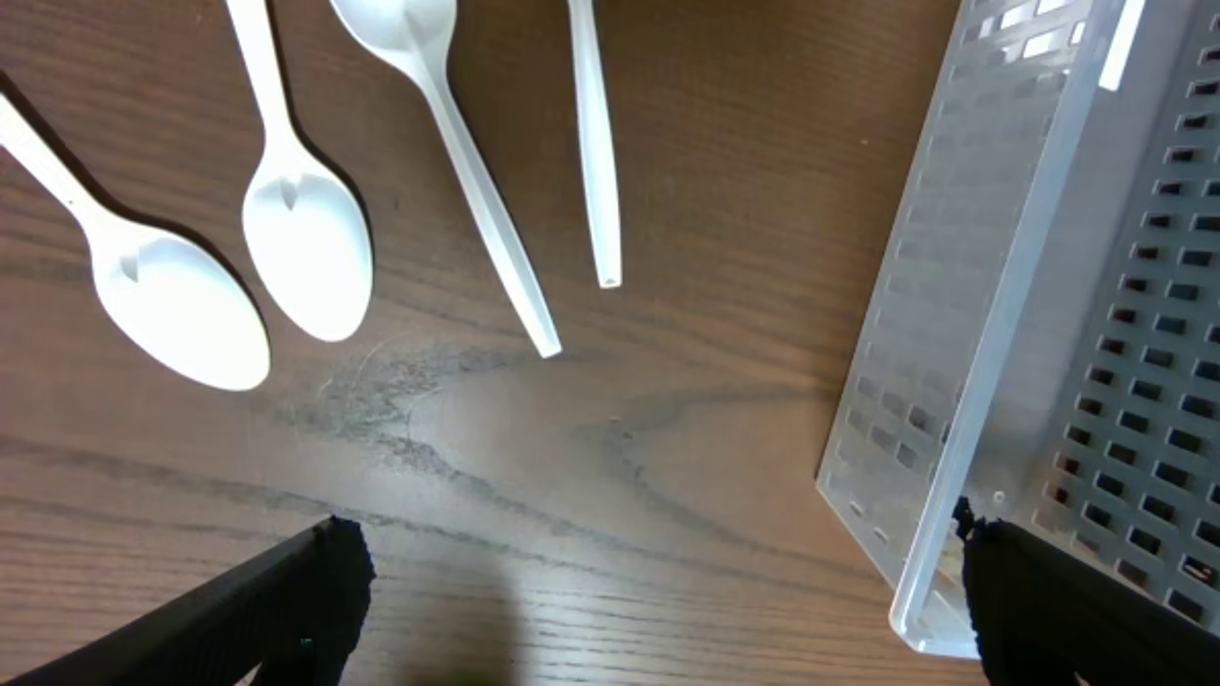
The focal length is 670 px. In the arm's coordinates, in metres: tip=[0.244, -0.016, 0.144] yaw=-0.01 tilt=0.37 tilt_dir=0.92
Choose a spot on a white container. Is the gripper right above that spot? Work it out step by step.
White container: at (1079, 379)
Going straight down, the gripper lands at: (561, 343)
Gap right in the picture ~ 0.222 m
Gap up in the picture ~ -0.022 m
Picture right, in the arm's axes = (cos(yaw), sin(yaw)) = (cos(-0.01), sin(-0.01)) = (1.000, -0.010)
Picture up, in the arm's axes = (-sin(yaw), cos(yaw)) = (0.010, 1.000)
Move = gap right * picture right + gap up * picture up = 0.222 * (1.000, -0.010) + (-0.022) * (0.010, 1.000) = (0.222, -0.024) m
New position = tip + move = (0.244, -0.016) + (0.222, -0.024) = (0.466, -0.040) m
Length of the move = sqrt(0.222**2 + (-0.024)**2) = 0.223 m
Lined up (within 0.02 m)? 0.223 >= 0.02, so no
